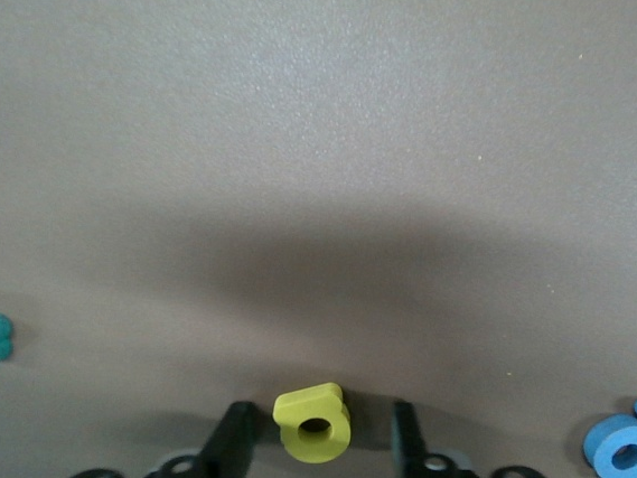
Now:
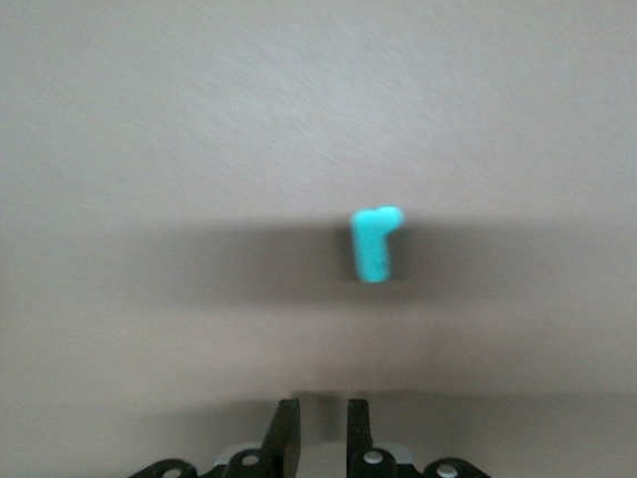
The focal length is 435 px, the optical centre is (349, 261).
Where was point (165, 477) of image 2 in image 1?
on the gripper
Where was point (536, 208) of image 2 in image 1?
[222, 133]
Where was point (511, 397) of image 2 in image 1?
[158, 339]
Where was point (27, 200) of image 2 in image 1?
out of view
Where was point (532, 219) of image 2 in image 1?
[215, 145]
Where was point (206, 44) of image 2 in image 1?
out of view
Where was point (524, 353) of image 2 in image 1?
[181, 293]
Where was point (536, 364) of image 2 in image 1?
[193, 310]
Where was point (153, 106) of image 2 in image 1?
out of view
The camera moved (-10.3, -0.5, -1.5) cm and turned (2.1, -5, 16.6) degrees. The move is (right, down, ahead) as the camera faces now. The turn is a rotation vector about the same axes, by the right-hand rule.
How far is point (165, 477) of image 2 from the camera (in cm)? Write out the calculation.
Match in image 1: it moves with the camera, so can't triangulate
Depth ≈ 10.7 cm
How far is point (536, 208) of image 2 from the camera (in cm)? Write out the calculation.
Match in image 1: (222, 133)
Lens distortion: small
With the camera's turn undone = (222, 133) rotated by (-2.1, 5, -16.6) degrees = (235, 188)
Disparity in x = 235 - 536 = -301 px
Pixels from centre = 235 - 349 = -114 px
Depth = (focal length · move right - pixels from centre · move ahead) / disparity = (435 · (-10.3) - (-114) · (-1.5)) / (-301) = (-4480.5 - 171) / (-301) = -4651.5 / (-301) = 15.5 cm
